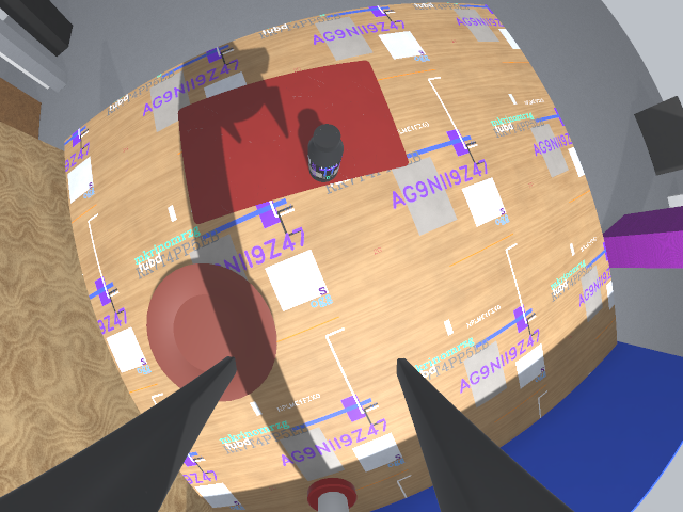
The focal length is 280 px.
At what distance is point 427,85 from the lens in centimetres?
42.4

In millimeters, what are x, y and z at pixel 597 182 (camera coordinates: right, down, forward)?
(1561, -446, 1197)

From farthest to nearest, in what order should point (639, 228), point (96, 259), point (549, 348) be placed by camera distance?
point (639, 228) → point (549, 348) → point (96, 259)

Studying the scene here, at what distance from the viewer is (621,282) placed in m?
1.213

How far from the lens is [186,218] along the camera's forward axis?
384mm

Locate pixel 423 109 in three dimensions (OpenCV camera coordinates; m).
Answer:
(0.138, -0.247, 0.422)

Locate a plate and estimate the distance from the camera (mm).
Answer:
(211, 328), 382 mm

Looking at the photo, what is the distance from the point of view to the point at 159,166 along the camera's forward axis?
14.96 inches

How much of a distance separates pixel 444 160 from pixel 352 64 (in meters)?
0.229

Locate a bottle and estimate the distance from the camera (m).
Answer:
(324,153), 0.306 m

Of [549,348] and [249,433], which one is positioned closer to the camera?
[249,433]

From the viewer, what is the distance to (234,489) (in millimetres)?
380

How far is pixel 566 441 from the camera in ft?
1.116

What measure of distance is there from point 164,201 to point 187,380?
0.282 metres

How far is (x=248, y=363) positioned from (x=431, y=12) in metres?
0.761

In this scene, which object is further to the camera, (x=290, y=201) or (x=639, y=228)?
(x=639, y=228)

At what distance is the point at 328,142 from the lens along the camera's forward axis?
0.290 metres

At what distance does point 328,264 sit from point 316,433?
0.909 ft

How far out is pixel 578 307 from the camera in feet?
1.479
